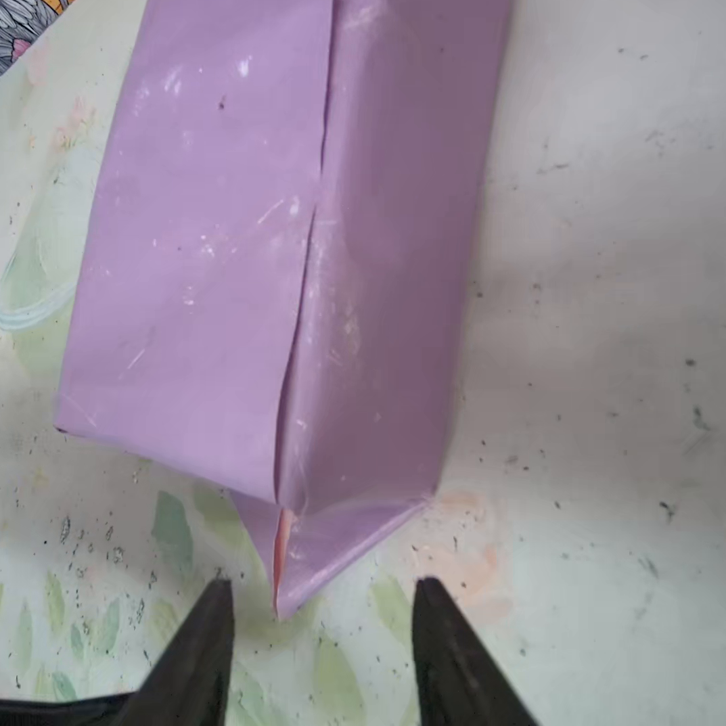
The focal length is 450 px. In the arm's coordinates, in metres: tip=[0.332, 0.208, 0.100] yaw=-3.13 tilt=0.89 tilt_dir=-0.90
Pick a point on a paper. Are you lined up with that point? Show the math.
Paper: pixel (211, 231)
Where the gripper would land, going straight down: (466, 534)
Offset right in the image ≈ -0.045 m
Offset up in the image ≈ 0.092 m
Image right, in the arm's axes = (cos(yaw), sin(yaw)) = (cos(-3.13), sin(-3.13)) = (-1.000, -0.012)
Image up, in the arm's axes = (-sin(yaw), cos(yaw)) = (0.012, -1.000)
Move = offset right × image right + offset up × image up = -0.045 × (-1.000, -0.012) + 0.092 × (0.012, -1.000) = (0.046, -0.091) m
Goal = tip + move = (0.332, 0.208) + (0.046, -0.091) = (0.378, 0.117) m
Length of the move = √(0.046² + (-0.091)²) = 0.102 m
Lined up (within 0.02 m)? 0.102 ≥ 0.02, so no
